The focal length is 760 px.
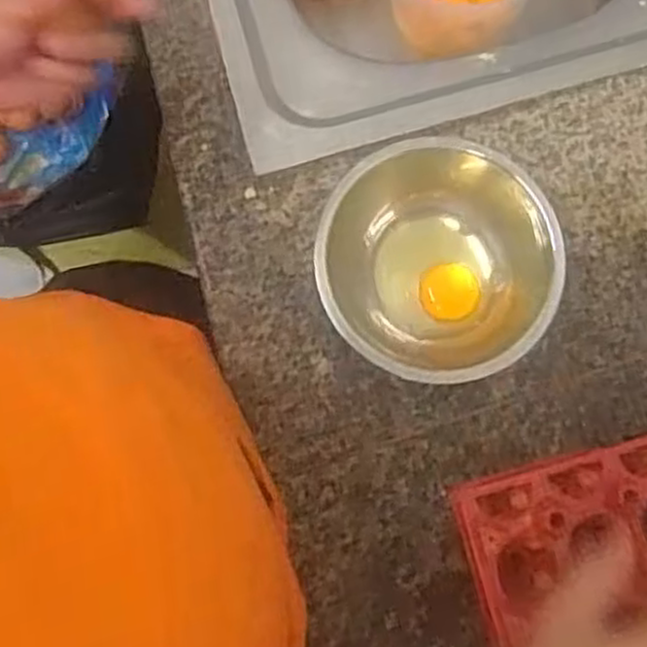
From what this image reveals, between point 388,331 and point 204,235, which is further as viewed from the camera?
point 204,235

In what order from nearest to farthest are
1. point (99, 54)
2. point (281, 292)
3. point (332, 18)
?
point (99, 54)
point (281, 292)
point (332, 18)

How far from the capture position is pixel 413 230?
1.964 feet

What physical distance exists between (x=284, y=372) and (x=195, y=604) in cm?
24.0

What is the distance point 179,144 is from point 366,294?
22.2 centimetres

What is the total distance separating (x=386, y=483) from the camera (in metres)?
0.588

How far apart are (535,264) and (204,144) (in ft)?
0.967

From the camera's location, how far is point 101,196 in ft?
2.928

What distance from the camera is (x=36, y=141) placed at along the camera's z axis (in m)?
0.997

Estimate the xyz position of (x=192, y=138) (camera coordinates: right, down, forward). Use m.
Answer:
(-0.110, -0.158, 0.634)

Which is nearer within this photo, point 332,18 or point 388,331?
point 388,331

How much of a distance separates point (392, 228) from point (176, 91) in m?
0.226

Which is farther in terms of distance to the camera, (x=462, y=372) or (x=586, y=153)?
(x=586, y=153)

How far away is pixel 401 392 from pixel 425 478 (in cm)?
6.2

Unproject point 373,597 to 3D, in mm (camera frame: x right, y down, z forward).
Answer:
(37, 183, 578)

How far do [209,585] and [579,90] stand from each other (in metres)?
0.479

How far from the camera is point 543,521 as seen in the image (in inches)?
19.26

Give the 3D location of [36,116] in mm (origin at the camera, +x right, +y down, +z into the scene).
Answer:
(-370, -272, 979)

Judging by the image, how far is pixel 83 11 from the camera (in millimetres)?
459

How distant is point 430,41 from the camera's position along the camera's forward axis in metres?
0.709

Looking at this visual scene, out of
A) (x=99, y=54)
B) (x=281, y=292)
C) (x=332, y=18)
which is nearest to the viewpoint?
(x=99, y=54)

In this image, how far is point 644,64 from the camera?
0.624 m

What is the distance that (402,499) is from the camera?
58.6cm
